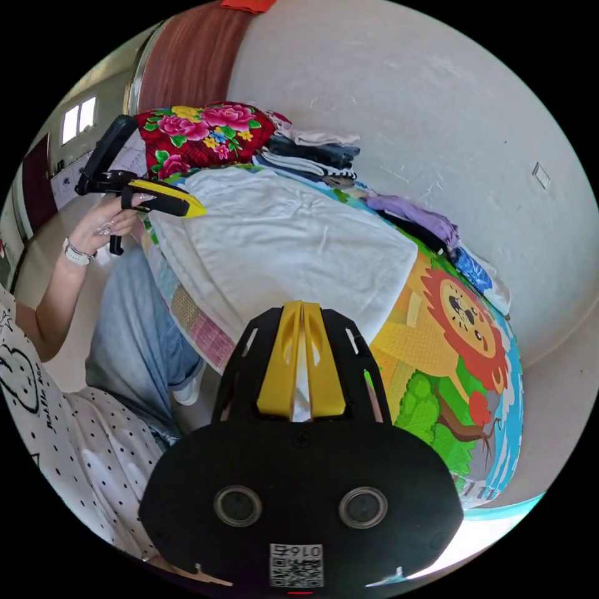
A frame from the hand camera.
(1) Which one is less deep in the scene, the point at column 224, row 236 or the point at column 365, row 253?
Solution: the point at column 224, row 236
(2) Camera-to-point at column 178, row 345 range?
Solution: 56.8 cm
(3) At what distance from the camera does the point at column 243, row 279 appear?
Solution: 28.2 cm
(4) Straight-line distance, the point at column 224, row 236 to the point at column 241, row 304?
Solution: 16.7 cm
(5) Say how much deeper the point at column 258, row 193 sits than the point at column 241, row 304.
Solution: 19.4 cm
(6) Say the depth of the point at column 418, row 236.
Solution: 66.0 cm
